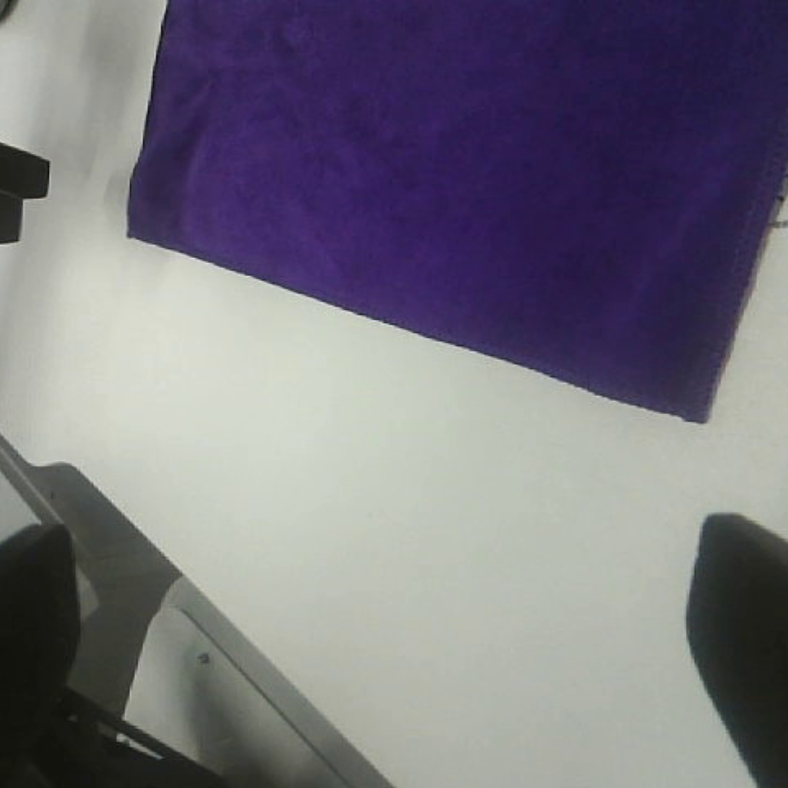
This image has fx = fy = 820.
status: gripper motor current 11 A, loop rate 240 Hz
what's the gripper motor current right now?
11 A
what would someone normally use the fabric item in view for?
It looks like a cleaning towel, normally used for wiping or drying things.
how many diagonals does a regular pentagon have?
A regular pentagon has five diagonals.
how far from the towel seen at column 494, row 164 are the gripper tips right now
About 18 cm
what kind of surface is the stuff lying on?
It's lying on a smooth, plain white surface, like a tabletop.
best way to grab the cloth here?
Pinch a corner and lift gently.
